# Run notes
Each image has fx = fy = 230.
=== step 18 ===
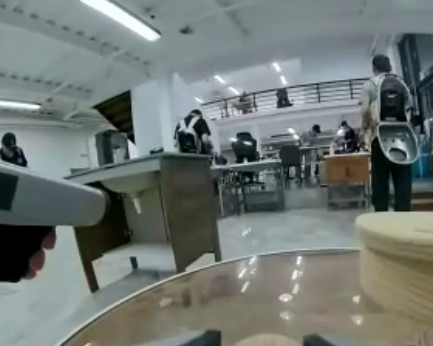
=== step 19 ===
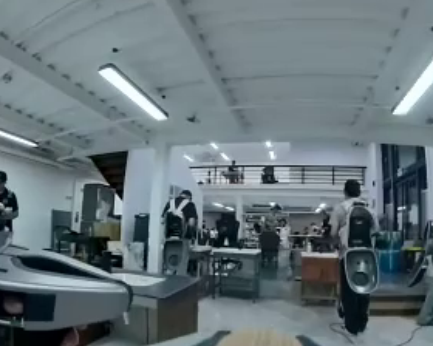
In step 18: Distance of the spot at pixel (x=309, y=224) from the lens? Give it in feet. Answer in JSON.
{"value_ft": 8.2}
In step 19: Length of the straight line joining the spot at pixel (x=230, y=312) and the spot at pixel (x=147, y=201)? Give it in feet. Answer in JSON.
{"value_ft": 10.4}
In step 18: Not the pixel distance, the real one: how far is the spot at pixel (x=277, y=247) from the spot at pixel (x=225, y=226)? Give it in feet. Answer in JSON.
{"value_ft": 4.1}
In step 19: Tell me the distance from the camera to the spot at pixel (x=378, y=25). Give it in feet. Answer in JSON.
{"value_ft": 5.8}
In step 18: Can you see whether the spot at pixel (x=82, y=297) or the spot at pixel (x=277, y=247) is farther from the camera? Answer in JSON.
{"value": "spot at pixel (x=277, y=247)"}
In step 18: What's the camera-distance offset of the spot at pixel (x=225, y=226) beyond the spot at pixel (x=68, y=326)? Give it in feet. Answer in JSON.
{"value_ft": 6.9}
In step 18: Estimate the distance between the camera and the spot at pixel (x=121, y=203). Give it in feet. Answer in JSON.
{"value_ft": 6.1}
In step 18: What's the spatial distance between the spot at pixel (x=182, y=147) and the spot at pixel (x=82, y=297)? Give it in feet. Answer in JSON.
{"value_ft": 8.3}
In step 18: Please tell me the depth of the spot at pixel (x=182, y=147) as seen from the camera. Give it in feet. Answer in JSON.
{"value_ft": 11.7}
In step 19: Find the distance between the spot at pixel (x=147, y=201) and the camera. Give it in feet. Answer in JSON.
{"value_ft": 16.9}
